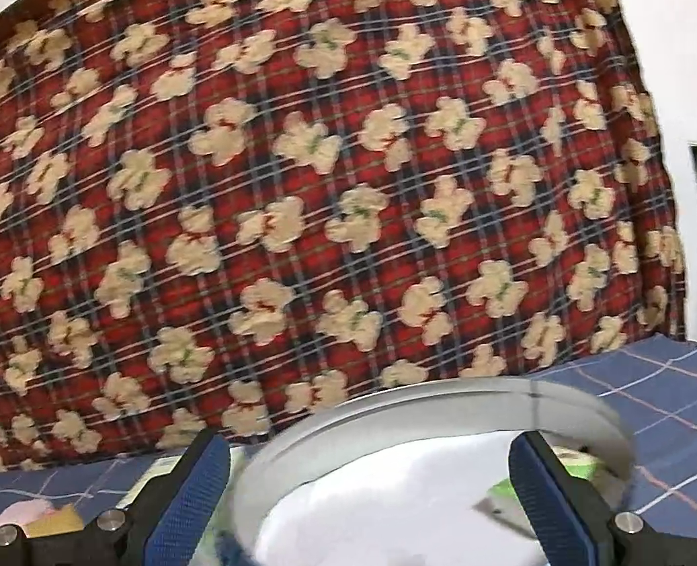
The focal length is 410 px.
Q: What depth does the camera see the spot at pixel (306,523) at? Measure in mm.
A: 279mm.
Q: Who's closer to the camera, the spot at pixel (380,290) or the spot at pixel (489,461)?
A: The spot at pixel (489,461).
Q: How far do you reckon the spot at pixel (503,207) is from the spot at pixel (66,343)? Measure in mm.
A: 567mm.
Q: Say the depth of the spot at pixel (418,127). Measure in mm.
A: 469mm.
